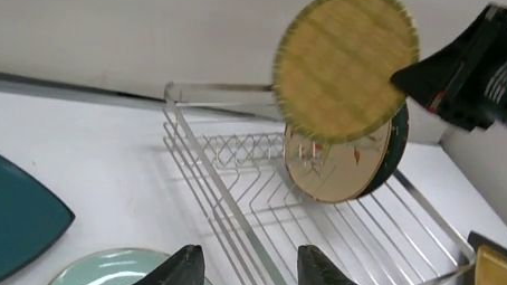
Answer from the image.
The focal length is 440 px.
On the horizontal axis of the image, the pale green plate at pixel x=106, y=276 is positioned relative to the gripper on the left.
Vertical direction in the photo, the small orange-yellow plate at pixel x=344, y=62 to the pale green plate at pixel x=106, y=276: down.
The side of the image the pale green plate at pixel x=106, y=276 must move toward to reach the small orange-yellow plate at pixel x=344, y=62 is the right.
